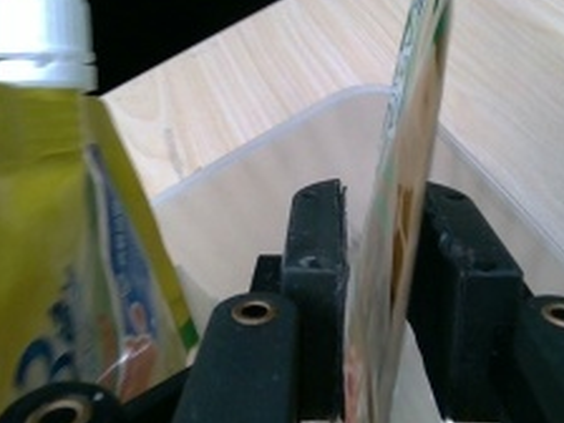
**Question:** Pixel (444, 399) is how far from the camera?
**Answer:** 8.1 cm

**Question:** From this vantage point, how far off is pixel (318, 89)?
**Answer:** 34.7 cm

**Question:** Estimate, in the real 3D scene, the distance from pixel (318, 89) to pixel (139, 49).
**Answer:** 53.1 cm

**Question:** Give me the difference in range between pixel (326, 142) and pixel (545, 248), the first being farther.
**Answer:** 6.4 cm

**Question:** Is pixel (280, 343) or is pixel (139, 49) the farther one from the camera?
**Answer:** pixel (139, 49)

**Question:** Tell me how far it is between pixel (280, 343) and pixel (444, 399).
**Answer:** 3.0 cm

